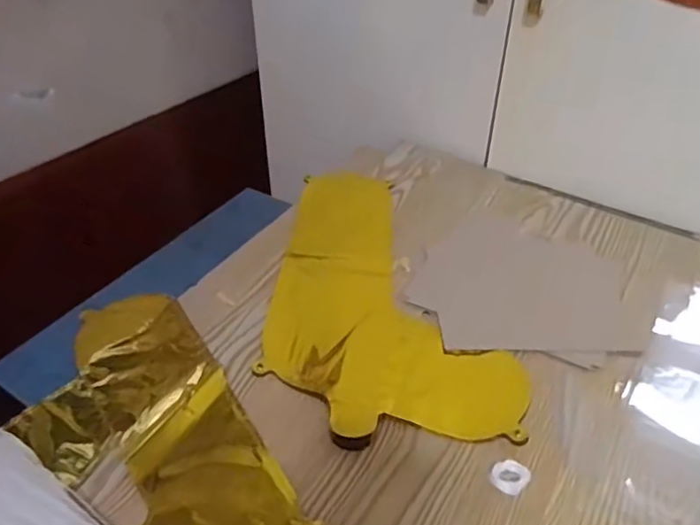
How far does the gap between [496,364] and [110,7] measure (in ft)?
2.78

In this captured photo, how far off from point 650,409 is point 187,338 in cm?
43.2

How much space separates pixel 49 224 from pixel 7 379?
0.43m

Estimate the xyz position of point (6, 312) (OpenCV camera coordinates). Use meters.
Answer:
(-0.575, 0.084, 0.920)

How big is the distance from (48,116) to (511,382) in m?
0.82

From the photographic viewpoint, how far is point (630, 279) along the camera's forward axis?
2.102ft

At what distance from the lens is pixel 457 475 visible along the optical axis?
457mm

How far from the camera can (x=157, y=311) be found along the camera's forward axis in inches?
23.91

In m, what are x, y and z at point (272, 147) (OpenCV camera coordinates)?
(-0.156, -0.230, 1.098)

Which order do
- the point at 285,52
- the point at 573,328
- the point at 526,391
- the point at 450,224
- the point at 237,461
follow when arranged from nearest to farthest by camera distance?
the point at 237,461 < the point at 526,391 < the point at 573,328 < the point at 450,224 < the point at 285,52

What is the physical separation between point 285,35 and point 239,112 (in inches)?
10.98

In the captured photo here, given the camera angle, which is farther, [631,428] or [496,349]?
[496,349]

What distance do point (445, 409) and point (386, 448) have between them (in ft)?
0.21

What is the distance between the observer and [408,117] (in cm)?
95.2

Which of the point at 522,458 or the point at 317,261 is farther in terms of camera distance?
the point at 317,261

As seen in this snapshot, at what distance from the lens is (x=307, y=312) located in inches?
22.76

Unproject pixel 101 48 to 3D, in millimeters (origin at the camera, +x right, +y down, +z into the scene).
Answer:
(-433, -373, 941)

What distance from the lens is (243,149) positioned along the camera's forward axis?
1246 mm

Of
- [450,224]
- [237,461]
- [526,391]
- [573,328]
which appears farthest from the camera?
[450,224]

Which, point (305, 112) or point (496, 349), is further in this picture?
point (305, 112)

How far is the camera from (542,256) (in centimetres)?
66.4

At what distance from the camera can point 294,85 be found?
39.50 inches

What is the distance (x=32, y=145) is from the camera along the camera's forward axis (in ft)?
2.96
